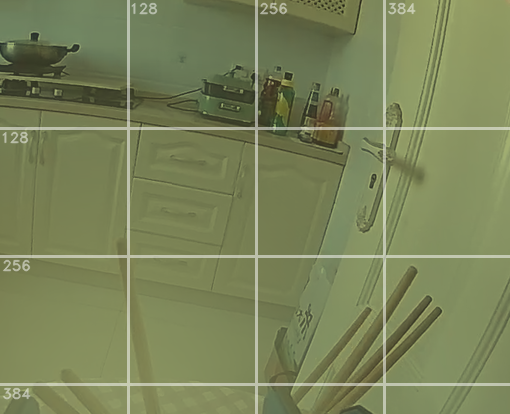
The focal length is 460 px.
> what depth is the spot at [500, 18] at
0.57m
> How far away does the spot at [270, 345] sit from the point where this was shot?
1.82m
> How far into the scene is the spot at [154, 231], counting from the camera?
1.85m
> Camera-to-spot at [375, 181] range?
0.85m
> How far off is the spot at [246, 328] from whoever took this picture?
1.87m
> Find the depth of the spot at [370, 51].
1.75m
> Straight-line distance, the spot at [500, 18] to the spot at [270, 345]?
1.53m
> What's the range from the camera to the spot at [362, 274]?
0.86m
